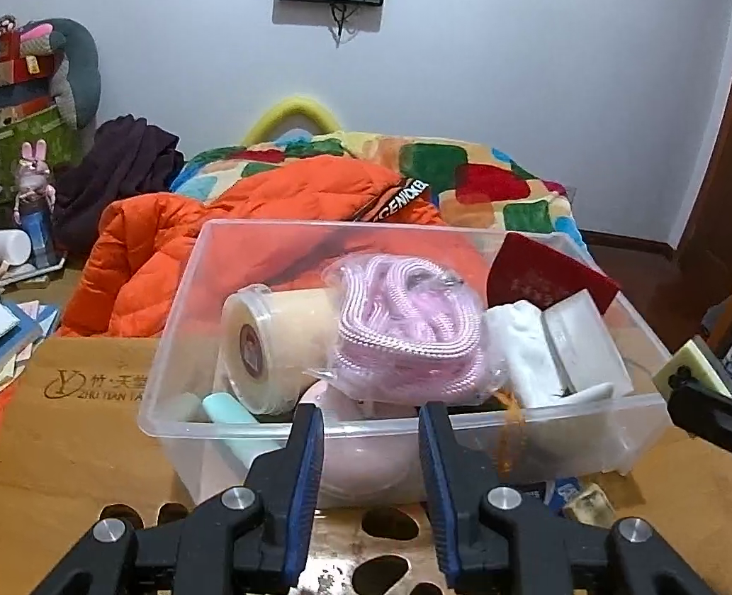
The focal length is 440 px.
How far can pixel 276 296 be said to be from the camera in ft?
0.701

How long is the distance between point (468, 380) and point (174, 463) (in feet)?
0.419

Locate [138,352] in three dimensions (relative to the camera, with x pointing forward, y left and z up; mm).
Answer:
(259, 151, -36)

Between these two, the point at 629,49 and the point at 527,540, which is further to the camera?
the point at 629,49

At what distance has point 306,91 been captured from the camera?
159.7cm

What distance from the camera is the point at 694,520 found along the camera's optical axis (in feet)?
0.623

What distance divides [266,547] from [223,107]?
1.814m

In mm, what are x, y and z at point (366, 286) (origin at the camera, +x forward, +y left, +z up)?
(216, 0, 6)

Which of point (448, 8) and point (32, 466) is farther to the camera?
point (448, 8)

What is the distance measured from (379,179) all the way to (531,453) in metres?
0.343

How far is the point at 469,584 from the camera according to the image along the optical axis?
2.48 inches

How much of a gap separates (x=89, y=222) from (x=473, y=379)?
900 millimetres

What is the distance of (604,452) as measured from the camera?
7.84 inches

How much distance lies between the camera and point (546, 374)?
0.194m

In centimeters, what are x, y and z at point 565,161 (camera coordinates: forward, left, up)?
(187.8, -96.0, 66.3)

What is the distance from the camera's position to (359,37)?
1.485 metres

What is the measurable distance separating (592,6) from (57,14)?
230.3 centimetres

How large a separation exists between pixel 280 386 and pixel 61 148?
5.656ft

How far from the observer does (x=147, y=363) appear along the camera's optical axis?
25.3 cm

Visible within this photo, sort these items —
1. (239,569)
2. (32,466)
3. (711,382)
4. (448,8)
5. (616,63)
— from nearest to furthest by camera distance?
(239,569)
(711,382)
(32,466)
(448,8)
(616,63)

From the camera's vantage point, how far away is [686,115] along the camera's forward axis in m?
1.714

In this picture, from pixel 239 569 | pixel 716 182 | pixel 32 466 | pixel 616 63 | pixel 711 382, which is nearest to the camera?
pixel 239 569

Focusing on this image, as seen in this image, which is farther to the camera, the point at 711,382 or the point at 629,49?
the point at 629,49
